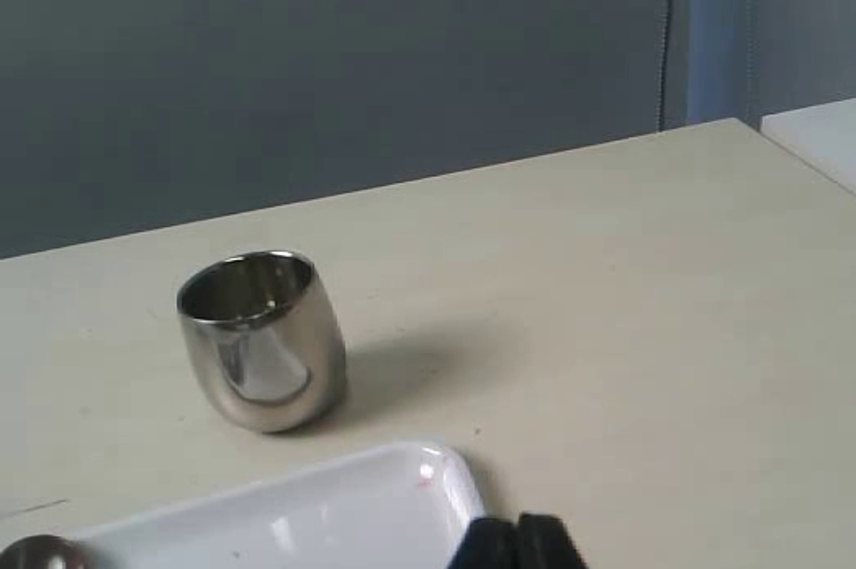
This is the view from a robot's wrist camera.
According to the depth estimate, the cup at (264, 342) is 0.372 meters from the camera.
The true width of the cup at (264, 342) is 0.072 meters.
